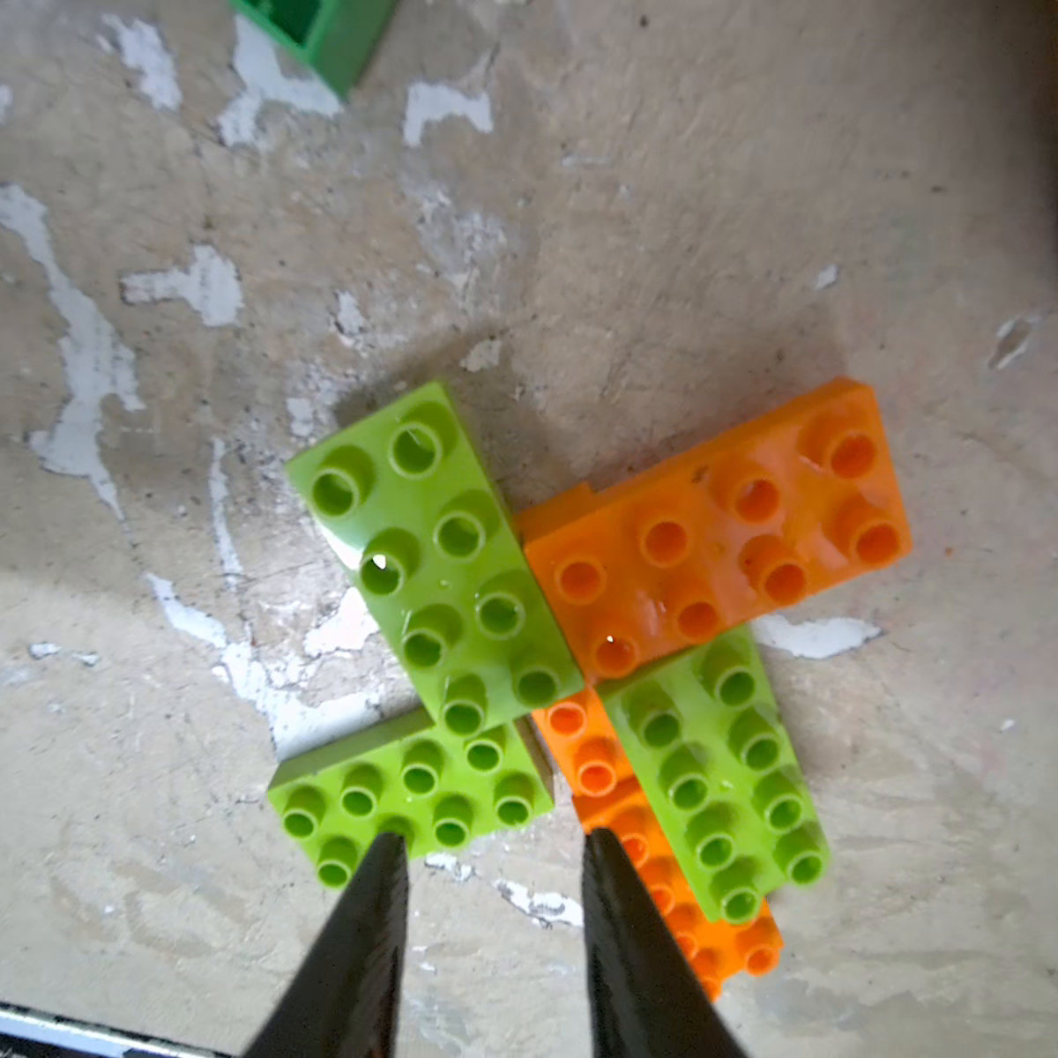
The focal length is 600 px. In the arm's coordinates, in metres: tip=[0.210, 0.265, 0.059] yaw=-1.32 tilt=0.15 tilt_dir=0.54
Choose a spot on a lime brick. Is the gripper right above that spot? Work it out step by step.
Lime brick: pixel (408, 509)
Spot straight below the gripper: (500, 726)
Error right in the picture ≈ -0.017 m
Error up in the picture ≈ 0.047 m
Picture right, in the arm's axes = (cos(yaw), sin(yaw)) = (cos(-1.32), sin(-1.32)) = (0.248, -0.969)
Picture up, in the arm's axes = (-sin(yaw), cos(yaw)) = (0.969, 0.248)
Move = error right · picture right + error up · picture up = -0.017 · (0.248, -0.969) + 0.047 · (0.969, 0.248) = (0.041, 0.028) m
Goal = tip + move = (0.210, 0.265) + (0.041, 0.028) = (0.251, 0.293) m
Distance to move = √(0.041² + 0.028²) = 0.050 m
Lined up (within 0.02 m)? 0.050 ≥ 0.02, so no
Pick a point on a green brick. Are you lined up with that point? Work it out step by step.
Green brick: pixel (696, 718)
Spot straight below the gripper: (500, 726)
Error right in the picture ≈ 0.040 m
Error up in the picture ≈ 0.006 m
Picture right, in the arm's axes = (cos(yaw), sin(yaw)) = (cos(-1.32), sin(-1.32)) = (0.248, -0.969)
Picture up, in the arm's axes = (-sin(yaw), cos(yaw)) = (0.969, 0.248)
Move = error right · picture right + error up · picture up = 0.040 · (0.248, -0.969) + 0.006 · (0.969, 0.248) = (0.016, -0.037) m
Goal = tip + move = (0.210, 0.265) + (0.016, -0.037) = (0.226, 0.228) m
Distance to move = √(0.016² + (-0.037)²) = 0.040 m
Lined up (within 0.02 m)? 0.040 ≥ 0.02, so no
